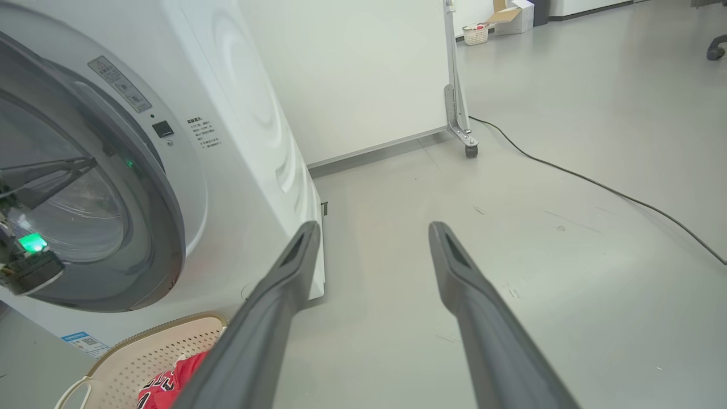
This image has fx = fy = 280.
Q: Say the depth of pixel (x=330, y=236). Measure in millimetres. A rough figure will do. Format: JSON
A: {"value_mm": 932}
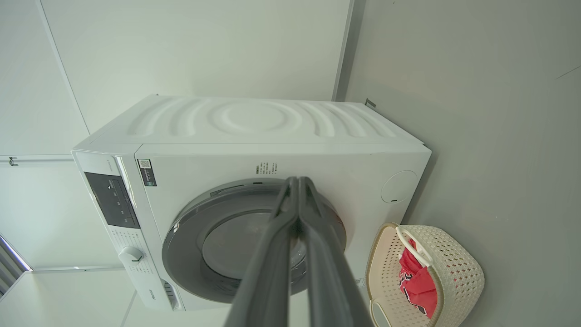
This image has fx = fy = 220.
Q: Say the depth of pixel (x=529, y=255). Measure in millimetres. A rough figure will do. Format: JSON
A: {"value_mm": 297}
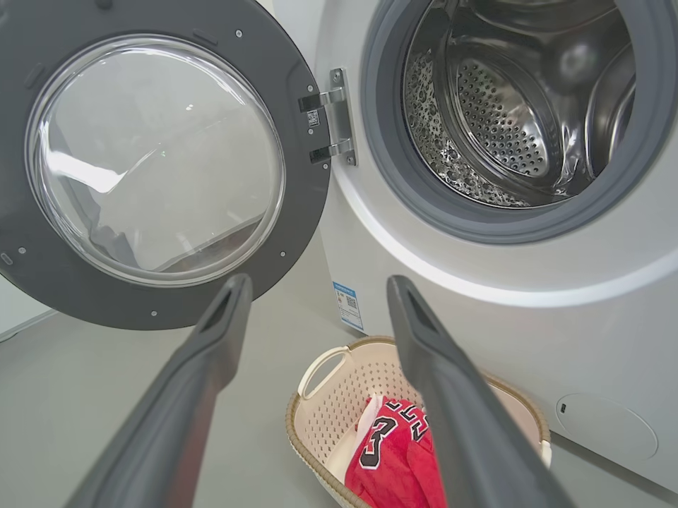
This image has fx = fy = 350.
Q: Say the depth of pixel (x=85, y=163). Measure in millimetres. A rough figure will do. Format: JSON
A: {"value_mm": 364}
